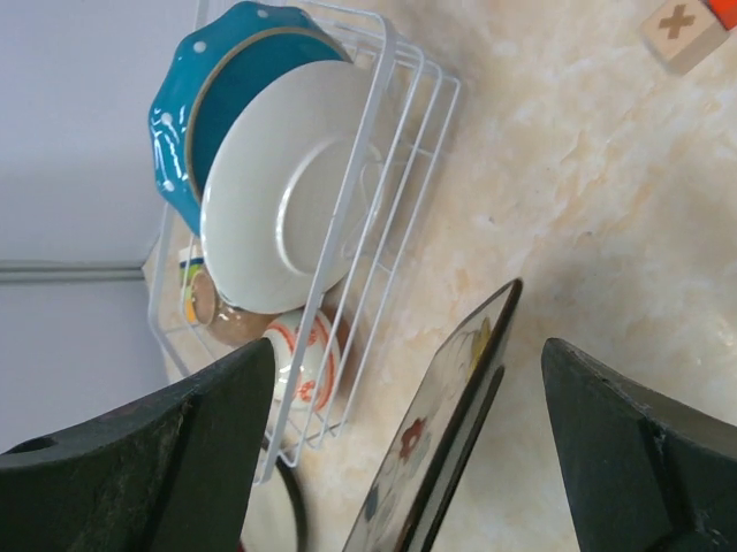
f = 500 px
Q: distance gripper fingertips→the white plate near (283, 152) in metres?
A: 0.209 metres from the fingertips.
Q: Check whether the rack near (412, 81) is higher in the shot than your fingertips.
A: Yes.
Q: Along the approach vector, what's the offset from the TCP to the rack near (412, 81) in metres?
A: About 0.342 metres, forward only.
